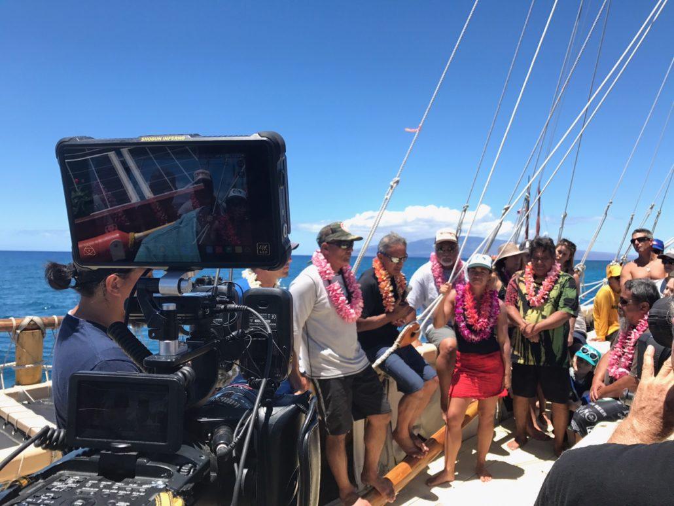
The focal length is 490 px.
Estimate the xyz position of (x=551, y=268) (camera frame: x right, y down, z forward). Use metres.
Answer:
(1.72, 0.13, 3.97)

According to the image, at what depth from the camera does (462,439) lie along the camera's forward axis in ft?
13.4

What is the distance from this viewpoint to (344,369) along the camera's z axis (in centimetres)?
288

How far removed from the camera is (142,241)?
1.31 meters

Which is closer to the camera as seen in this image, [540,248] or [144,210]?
[144,210]

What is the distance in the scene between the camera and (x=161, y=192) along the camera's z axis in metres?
1.26

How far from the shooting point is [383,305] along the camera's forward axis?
3344mm

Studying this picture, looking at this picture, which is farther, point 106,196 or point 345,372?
point 345,372

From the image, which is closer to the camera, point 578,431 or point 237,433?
point 237,433

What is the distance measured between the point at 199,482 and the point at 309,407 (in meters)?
0.35

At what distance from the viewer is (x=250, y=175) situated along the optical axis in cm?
123

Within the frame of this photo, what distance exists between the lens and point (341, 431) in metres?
2.80

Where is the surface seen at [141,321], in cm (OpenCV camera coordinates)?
(-60, 21, 151)

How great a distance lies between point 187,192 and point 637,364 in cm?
226

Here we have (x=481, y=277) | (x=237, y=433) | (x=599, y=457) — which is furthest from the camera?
(x=481, y=277)

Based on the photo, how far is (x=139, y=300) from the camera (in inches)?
50.3

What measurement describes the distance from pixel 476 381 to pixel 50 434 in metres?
2.87

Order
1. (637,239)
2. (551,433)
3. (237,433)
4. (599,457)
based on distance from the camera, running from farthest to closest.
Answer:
(637,239), (551,433), (237,433), (599,457)

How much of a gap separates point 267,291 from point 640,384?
38.5 inches

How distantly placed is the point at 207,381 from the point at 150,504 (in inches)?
16.4

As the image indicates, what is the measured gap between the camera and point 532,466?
3.65m

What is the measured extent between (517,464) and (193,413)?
3189 millimetres

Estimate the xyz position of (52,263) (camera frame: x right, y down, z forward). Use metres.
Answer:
(-0.98, 0.04, 1.70)
